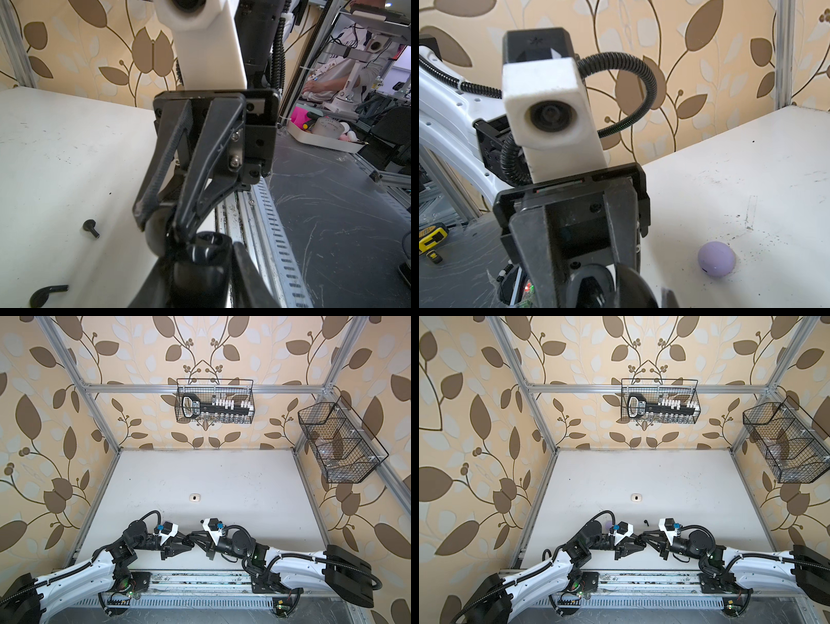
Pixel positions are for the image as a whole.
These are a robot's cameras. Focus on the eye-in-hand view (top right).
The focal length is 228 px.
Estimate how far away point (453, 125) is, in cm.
28.2
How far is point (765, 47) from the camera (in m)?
0.710
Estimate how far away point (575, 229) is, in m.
0.157
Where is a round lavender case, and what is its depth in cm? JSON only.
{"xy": [716, 258], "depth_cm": 31.3}
